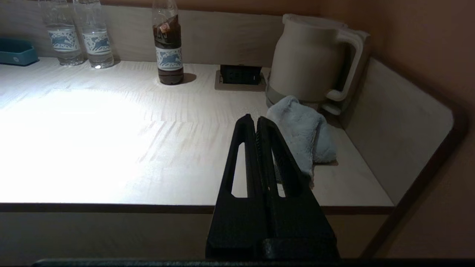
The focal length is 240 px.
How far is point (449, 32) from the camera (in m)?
0.288
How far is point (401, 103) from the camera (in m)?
0.335
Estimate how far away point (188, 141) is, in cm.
43.5
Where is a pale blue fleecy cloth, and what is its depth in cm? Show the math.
Position in the image: (302, 125)
Edge pixels: (283, 98), (324, 162)
Size in pixels = √((324 − 283)² + (162 − 98)²) = 76 px
True size ≈ 12.8 cm
Distance from the camera = focal length × true size / size in pixels = 240 × 12.8 / 76 = 40.4 cm
